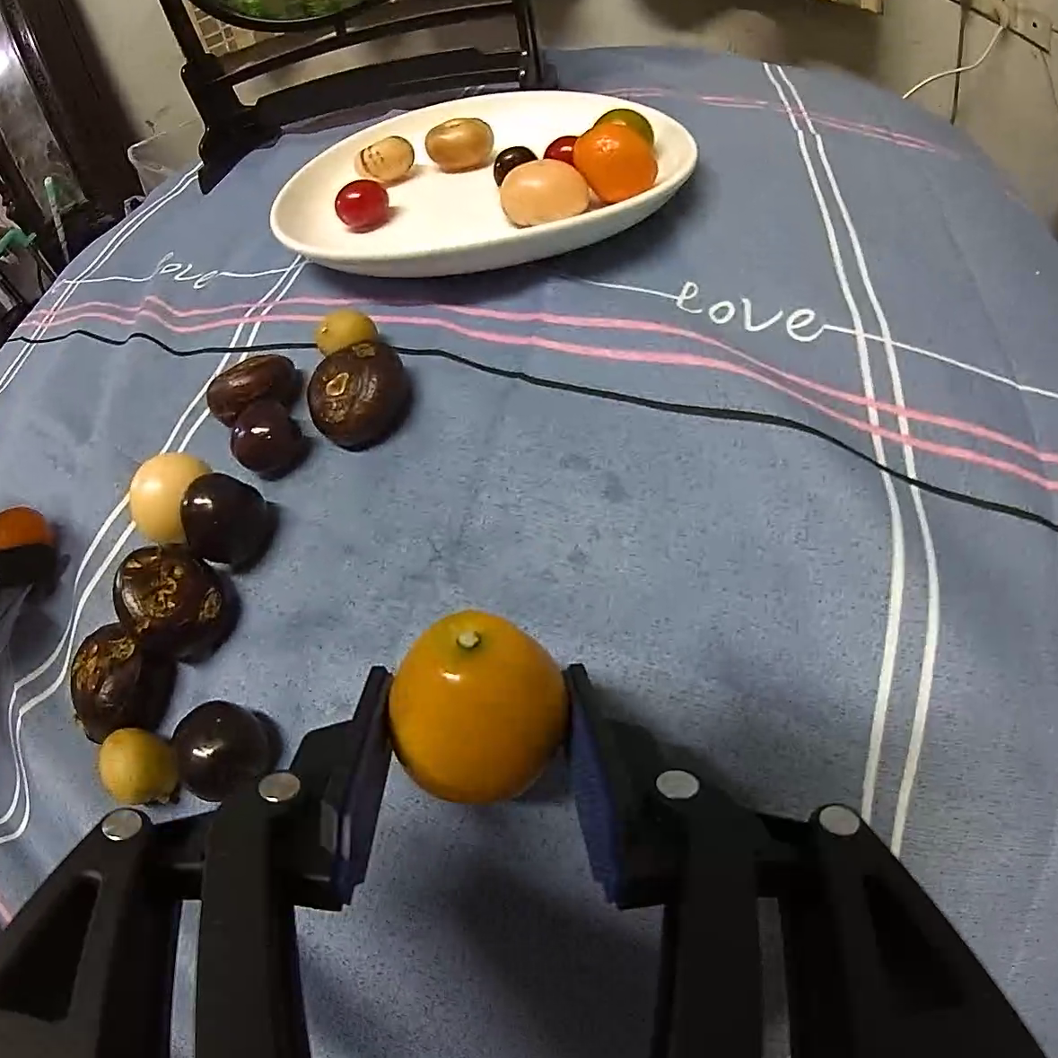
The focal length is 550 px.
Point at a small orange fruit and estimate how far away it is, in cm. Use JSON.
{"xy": [476, 695], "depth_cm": 10.5}
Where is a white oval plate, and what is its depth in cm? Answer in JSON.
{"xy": [445, 225], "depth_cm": 27.2}
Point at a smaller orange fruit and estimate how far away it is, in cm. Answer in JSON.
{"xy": [17, 525], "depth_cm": 20.3}
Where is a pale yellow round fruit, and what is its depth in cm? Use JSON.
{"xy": [161, 480], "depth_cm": 18.7}
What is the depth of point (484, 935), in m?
0.118
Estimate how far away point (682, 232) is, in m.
0.237
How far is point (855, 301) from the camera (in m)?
0.191
